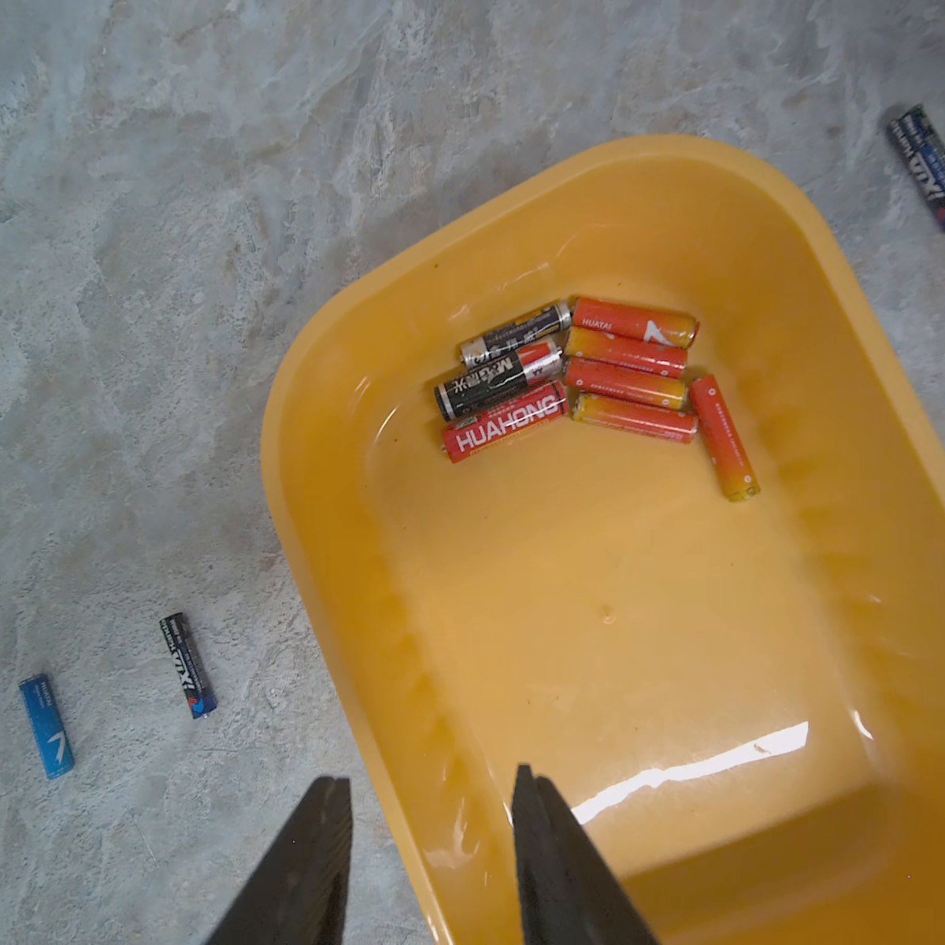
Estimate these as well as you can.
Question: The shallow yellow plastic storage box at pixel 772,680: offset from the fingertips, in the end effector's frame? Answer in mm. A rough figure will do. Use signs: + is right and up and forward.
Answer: (119, -53, 76)

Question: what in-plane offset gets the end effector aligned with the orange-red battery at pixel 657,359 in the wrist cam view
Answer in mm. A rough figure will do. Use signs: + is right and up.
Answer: (79, 41)

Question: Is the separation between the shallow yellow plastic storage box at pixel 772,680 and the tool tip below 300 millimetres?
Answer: yes

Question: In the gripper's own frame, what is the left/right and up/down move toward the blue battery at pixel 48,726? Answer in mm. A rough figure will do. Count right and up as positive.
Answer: (-171, -104)

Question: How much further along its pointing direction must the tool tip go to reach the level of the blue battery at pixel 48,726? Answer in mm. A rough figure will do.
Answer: 101

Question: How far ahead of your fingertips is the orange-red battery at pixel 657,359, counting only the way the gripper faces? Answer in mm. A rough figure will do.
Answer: 127

